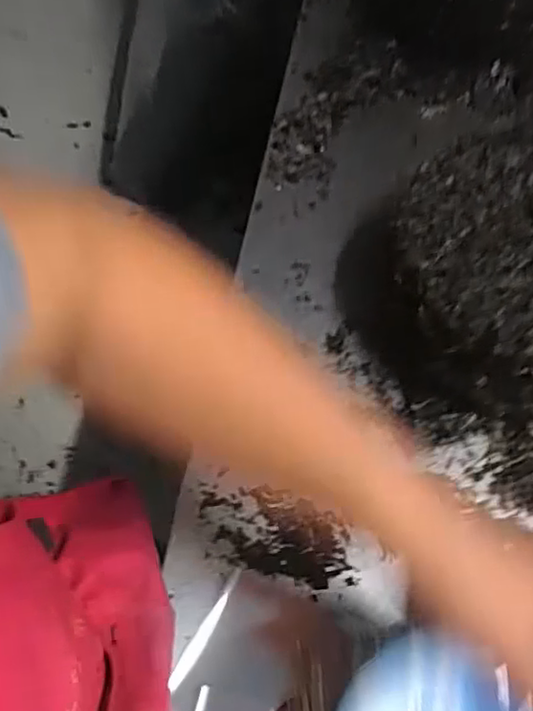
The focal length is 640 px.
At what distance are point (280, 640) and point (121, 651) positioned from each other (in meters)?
0.12

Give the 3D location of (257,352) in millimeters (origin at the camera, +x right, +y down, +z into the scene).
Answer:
(-4, 2, 312)

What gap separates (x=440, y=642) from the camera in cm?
31.5

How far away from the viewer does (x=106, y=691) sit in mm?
391

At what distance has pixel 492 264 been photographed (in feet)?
1.69

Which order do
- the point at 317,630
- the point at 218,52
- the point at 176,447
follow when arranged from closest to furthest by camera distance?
the point at 176,447 → the point at 317,630 → the point at 218,52

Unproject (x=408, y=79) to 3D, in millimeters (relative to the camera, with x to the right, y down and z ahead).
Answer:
(142, -262, 731)

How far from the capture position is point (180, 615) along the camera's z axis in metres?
0.45

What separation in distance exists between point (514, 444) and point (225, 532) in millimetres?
255

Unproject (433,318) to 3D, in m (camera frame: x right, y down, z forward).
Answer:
(0.123, -0.020, 0.494)

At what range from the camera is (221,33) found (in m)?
1.19

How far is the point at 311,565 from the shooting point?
0.48 m

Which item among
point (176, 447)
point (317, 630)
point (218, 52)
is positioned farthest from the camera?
point (218, 52)

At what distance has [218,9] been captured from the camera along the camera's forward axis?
47.22 inches

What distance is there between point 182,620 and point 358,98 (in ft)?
1.78

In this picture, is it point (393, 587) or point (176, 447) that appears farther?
point (393, 587)

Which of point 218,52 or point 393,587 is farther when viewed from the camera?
point 218,52

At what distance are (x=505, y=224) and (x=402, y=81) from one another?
26.0 cm

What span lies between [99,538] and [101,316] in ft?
0.69

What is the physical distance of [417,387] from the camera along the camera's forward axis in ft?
1.70

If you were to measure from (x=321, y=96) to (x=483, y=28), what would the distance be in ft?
0.54

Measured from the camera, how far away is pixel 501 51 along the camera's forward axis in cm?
74.0
